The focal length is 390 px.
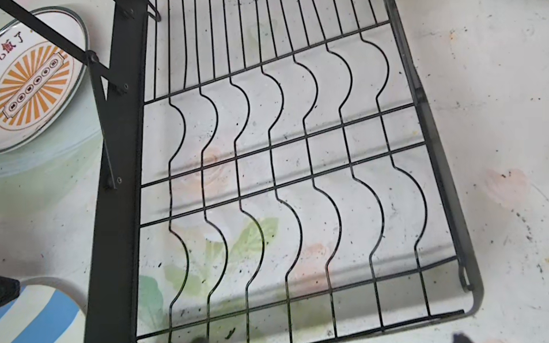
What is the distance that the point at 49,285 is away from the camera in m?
0.440

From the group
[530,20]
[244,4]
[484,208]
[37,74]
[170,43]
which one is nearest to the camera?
[484,208]

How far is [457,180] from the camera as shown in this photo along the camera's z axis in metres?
0.313

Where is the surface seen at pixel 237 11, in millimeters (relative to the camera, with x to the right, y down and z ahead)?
(-40, -174, 445)

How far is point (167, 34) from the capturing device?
47.9 centimetres

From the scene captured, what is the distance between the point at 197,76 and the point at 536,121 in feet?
1.130

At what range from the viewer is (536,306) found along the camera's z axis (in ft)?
0.885

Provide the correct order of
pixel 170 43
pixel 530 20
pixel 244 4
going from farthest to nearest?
1. pixel 170 43
2. pixel 244 4
3. pixel 530 20

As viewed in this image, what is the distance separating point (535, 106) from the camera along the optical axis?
1.002 feet

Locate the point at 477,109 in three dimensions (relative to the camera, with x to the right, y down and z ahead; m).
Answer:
(0.184, -0.052, 0.323)

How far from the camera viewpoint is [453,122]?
12.92 inches

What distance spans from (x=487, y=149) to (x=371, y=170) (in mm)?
101

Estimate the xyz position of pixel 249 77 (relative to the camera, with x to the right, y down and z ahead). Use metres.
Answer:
(-0.024, -0.094, 0.414)

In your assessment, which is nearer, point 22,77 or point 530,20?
point 530,20

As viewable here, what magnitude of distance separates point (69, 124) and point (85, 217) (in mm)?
121

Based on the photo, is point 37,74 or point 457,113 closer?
point 457,113

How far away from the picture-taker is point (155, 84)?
0.455 meters

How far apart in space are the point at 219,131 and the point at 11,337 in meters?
0.277

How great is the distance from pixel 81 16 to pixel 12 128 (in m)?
0.163

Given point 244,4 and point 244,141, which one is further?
point 244,4

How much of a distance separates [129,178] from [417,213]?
26.8 cm

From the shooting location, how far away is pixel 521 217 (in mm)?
288

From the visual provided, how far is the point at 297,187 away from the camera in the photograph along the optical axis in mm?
359
